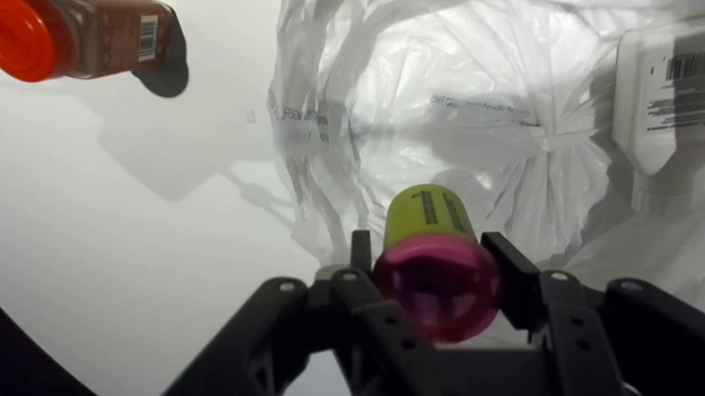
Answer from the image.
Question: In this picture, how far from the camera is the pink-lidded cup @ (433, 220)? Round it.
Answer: Approx. 15 cm

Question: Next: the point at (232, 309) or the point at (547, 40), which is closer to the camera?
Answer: The point at (547, 40)

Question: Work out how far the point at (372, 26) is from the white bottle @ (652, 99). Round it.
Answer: Approx. 17 cm

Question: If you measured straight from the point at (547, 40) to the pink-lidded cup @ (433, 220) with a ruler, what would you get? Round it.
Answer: Approx. 17 cm

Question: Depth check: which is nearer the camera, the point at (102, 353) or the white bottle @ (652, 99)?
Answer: The white bottle @ (652, 99)

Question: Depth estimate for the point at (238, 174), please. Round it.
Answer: Approx. 35 cm

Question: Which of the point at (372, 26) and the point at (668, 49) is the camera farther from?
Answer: The point at (372, 26)

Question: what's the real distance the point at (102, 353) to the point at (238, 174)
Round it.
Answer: Approx. 34 cm

